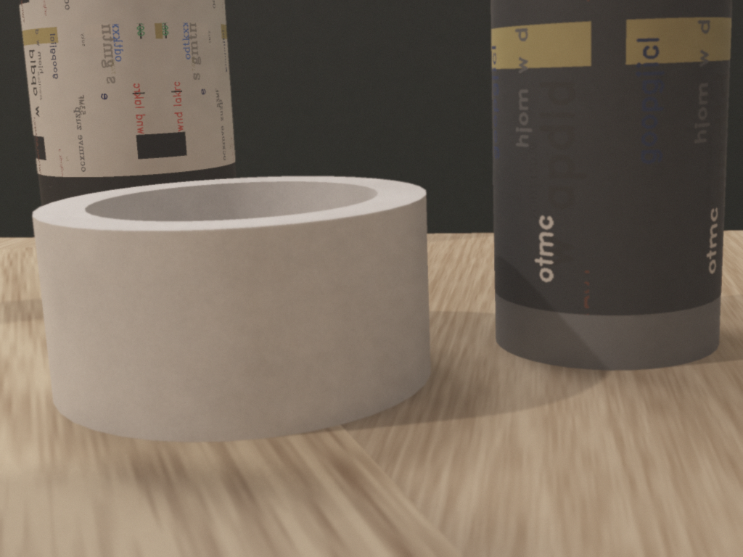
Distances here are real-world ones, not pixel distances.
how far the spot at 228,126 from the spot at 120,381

About 23.8 cm apart.

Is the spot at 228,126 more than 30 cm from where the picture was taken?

Yes

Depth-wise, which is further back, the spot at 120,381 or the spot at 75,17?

The spot at 75,17 is more distant.

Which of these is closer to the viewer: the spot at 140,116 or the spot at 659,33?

The nearer one is the spot at 659,33.

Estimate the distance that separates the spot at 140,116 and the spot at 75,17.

That's roughly 4.6 cm.

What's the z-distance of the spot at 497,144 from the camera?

The spot at 497,144 sits about 27.6 cm away.

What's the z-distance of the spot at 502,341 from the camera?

Roughly 28.6 cm.

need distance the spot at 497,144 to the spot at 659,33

About 5.3 cm apart.

